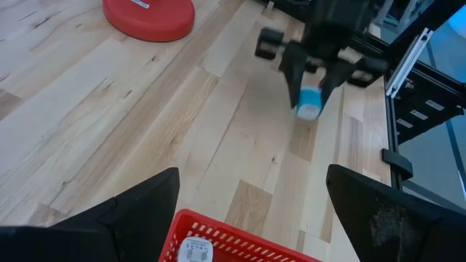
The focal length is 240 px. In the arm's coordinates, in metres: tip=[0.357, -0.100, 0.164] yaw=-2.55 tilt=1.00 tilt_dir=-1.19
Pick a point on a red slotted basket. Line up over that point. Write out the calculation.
Red slotted basket: at (238, 247)
Going straight down, the gripper lands at: (199, 236)
Gap right in the image ≈ 0.038 m
Gap up in the image ≈ -0.006 m
Image right, in the arm's axes = (cos(yaw), sin(yaw)) = (cos(-2.55), sin(-2.55)) = (-0.830, -0.558)
Image up, in the arm's axes = (-sin(yaw), cos(yaw)) = (0.558, -0.830)
Move = gap right × image right + gap up × image up = 0.038 × (-0.830, -0.558) + (-0.006) × (0.558, -0.830) = (-0.035, -0.016) m
Target = tip + move = (0.357, -0.100) + (-0.035, -0.016) = (0.322, -0.116) m
Length of the move = √((-0.035)² + (-0.016)²) = 0.038 m
Lined up before moving (within 0.02 m)? 0.038 ≥ 0.02, so no
